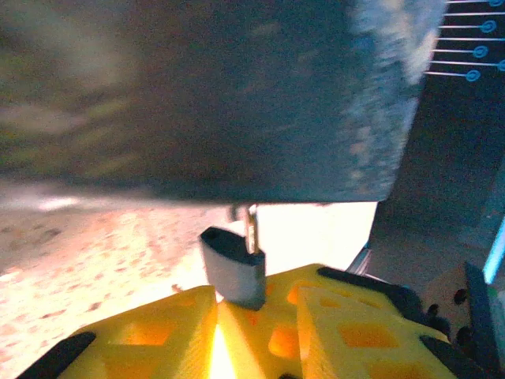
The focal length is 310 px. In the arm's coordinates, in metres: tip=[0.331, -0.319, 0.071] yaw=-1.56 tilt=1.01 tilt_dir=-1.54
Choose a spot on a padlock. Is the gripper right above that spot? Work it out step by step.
Padlock: at (233, 268)
Spot straight below the gripper: (209, 278)
Gap right in the image ≈ 0.003 m
Gap up in the image ≈ 0.005 m
Image right, in the arm's axes = (cos(yaw), sin(yaw)) = (cos(-1.56), sin(-1.56)) = (0.011, -1.000)
Image up, in the arm's axes = (-sin(yaw), cos(yaw)) = (1.000, 0.011)
Move = gap right × image right + gap up × image up = 0.003 × (0.011, -1.000) + 0.005 × (1.000, 0.011) = (0.005, -0.003) m
Goal = tip + move = (0.331, -0.319) + (0.005, -0.003) = (0.336, -0.322) m
Distance to move = √(0.005² + (-0.003)²) = 0.006 m
Lined up (within 0.02 m)? 0.006 < 0.02, so yes
